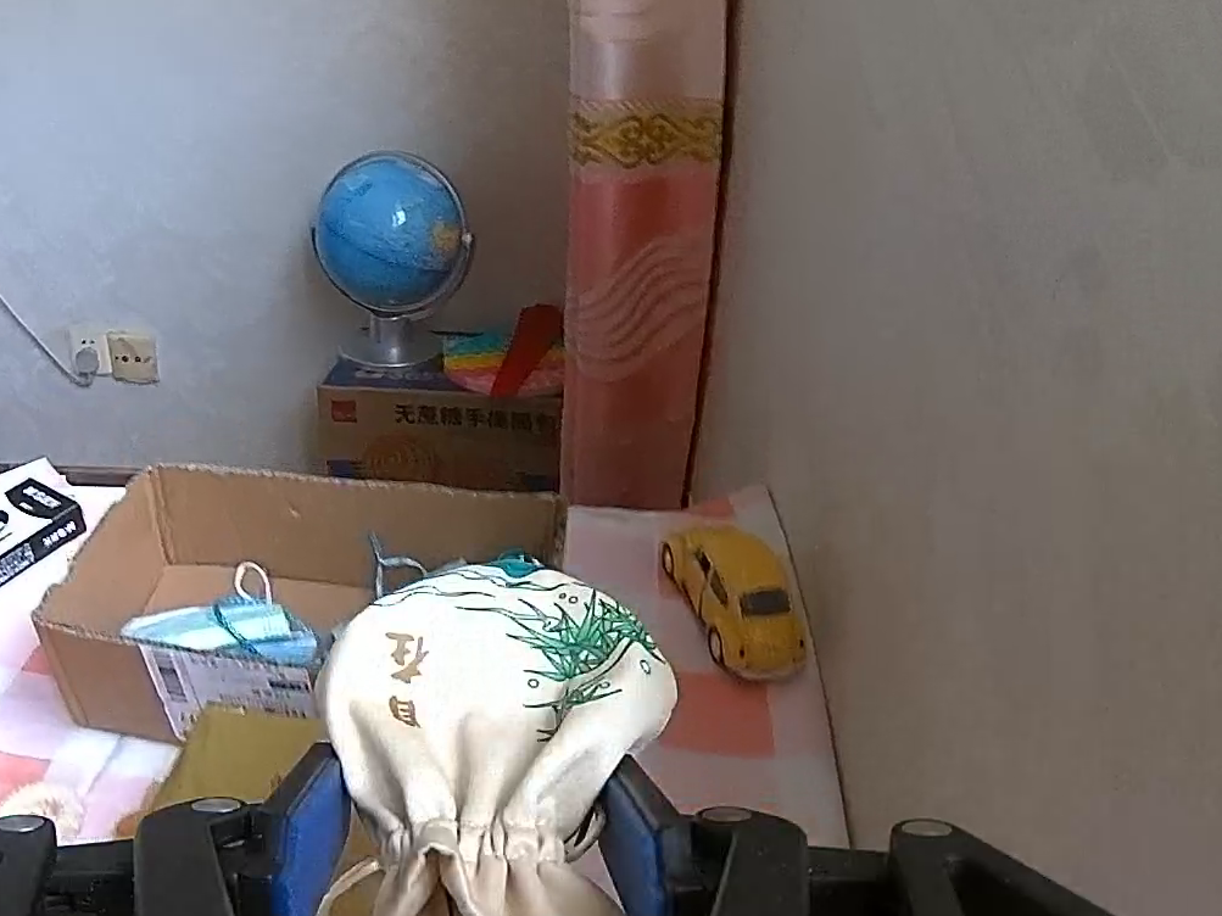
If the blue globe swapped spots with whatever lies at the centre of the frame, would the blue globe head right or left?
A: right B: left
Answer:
A
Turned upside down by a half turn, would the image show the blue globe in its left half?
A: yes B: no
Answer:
B
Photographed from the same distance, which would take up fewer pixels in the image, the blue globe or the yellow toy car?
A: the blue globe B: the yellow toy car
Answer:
B
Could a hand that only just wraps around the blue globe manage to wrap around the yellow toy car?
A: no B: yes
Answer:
B
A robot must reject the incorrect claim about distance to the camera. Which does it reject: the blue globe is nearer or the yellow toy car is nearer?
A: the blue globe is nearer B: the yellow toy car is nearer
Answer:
A
